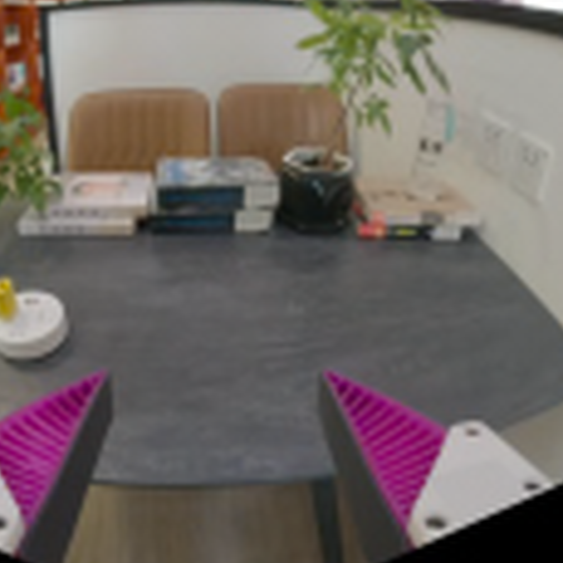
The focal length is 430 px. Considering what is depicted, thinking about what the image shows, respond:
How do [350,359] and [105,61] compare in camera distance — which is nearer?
[350,359]

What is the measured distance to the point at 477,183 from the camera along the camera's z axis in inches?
30.11

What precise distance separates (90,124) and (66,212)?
0.537 metres

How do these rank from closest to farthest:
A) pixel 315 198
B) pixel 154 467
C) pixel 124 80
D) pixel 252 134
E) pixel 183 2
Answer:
pixel 154 467 → pixel 315 198 → pixel 252 134 → pixel 183 2 → pixel 124 80

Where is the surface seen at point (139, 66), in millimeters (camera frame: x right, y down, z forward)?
(-547, -848, 1475)

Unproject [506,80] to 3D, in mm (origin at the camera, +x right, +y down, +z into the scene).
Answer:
(416, -323, 616)

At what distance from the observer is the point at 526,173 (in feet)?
2.024

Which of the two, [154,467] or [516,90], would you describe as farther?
[516,90]

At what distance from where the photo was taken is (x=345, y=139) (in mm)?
1316

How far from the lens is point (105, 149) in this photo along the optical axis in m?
1.083

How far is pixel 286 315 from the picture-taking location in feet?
1.826

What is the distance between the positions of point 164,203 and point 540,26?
0.692 metres

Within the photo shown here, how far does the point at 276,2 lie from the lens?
1.446 metres

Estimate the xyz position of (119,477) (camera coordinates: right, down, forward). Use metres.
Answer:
(-0.135, 0.184, 0.339)

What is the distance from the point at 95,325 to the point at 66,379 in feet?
0.315

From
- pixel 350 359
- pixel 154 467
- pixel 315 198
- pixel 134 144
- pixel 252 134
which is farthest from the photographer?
pixel 252 134

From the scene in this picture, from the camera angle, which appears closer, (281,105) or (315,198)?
(315,198)

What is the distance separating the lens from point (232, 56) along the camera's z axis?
60.40 inches

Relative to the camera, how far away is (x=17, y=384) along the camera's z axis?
1.308 feet

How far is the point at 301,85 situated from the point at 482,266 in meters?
0.865

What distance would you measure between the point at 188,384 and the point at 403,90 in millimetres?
959

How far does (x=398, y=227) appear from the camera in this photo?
29.17 inches

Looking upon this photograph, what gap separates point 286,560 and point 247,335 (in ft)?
2.713
